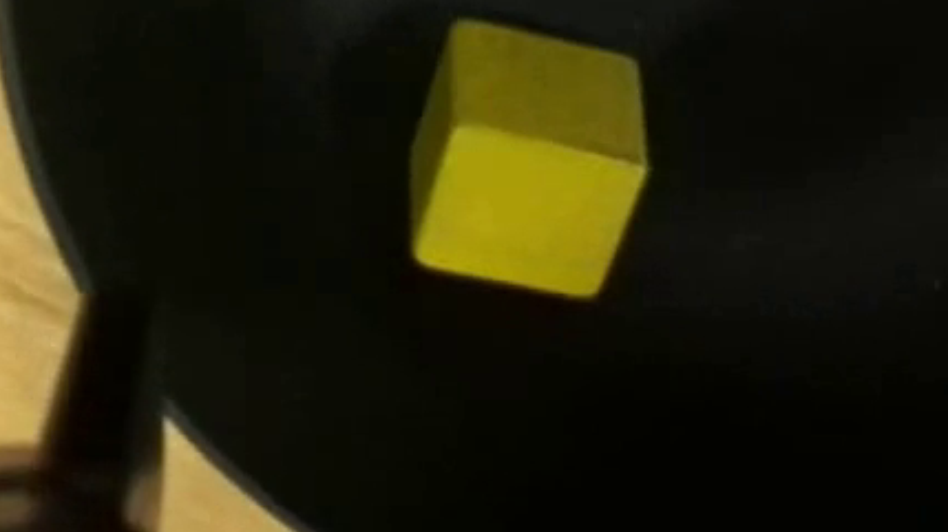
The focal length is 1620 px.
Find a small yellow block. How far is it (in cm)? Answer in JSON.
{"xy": [527, 142], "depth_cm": 21.1}
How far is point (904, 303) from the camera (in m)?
0.230
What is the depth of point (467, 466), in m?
0.212
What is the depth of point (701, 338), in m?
0.233
